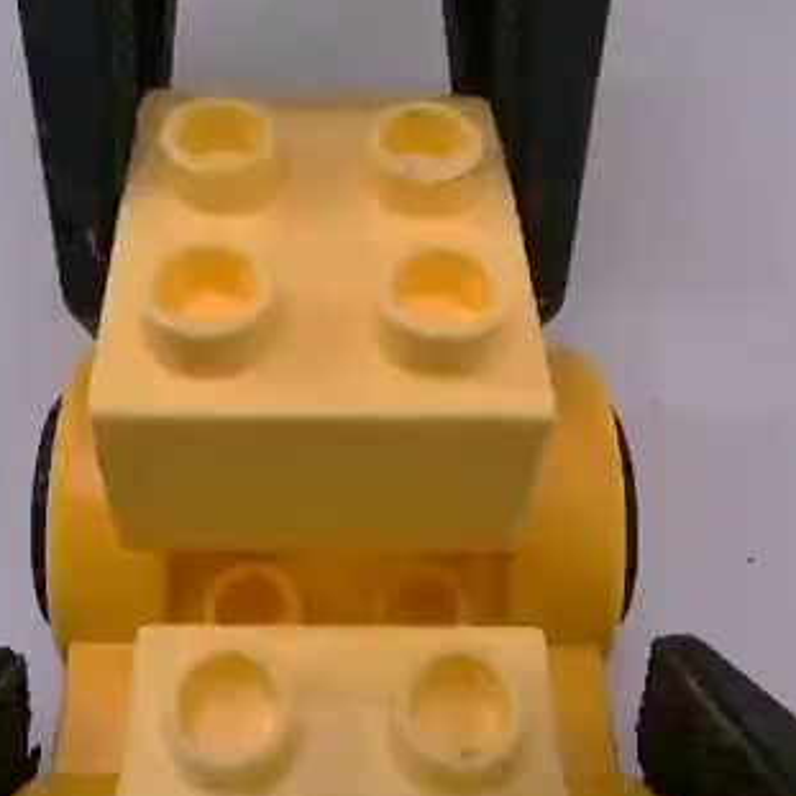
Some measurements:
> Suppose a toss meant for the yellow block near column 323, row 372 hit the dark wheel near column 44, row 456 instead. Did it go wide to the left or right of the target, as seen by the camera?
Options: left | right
left
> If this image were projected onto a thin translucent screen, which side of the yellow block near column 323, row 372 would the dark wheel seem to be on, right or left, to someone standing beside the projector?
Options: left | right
left
